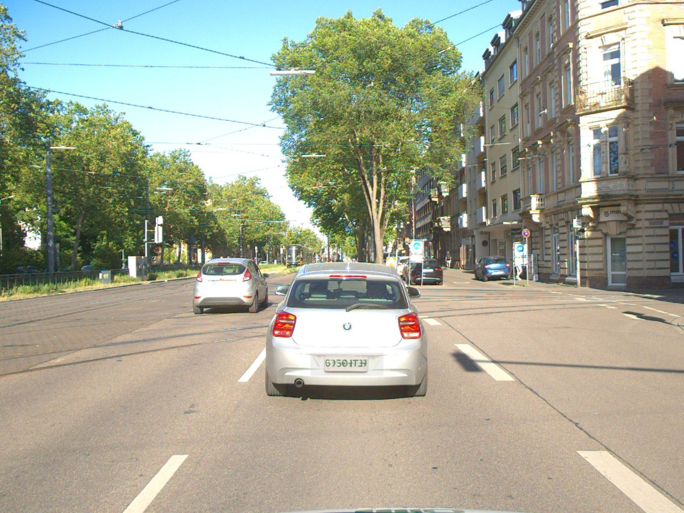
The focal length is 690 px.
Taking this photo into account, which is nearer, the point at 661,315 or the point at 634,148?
the point at 661,315

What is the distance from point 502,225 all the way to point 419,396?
41.5 meters

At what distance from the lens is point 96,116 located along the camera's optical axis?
6652 centimetres

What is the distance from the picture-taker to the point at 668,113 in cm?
3015

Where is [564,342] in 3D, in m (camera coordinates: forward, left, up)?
(12.12, -3.95, -1.46)

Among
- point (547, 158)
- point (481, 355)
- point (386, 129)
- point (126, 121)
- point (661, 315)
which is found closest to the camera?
point (481, 355)

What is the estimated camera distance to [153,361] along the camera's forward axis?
10.1 m

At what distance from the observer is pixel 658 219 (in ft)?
99.0

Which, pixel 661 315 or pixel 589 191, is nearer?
pixel 661 315

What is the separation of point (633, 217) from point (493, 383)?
2500 cm

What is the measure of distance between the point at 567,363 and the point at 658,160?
23.8 meters

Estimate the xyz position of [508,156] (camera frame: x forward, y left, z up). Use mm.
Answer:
(48738, -11894, 6831)

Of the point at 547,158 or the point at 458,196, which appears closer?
the point at 547,158

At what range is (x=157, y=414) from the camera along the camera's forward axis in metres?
6.76

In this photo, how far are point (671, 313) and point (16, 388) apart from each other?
15.6 m

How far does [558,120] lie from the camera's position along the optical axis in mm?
36164

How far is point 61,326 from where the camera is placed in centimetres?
1577

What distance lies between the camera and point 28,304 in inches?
1000

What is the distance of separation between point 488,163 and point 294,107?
1880 centimetres

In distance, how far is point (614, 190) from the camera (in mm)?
30080

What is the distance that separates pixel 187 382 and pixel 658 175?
1081 inches

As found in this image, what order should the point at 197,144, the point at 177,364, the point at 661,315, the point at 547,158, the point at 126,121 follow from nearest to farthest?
the point at 177,364
the point at 661,315
the point at 197,144
the point at 547,158
the point at 126,121

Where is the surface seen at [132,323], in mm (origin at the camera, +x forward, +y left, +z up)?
(16098, 4798, -1468)
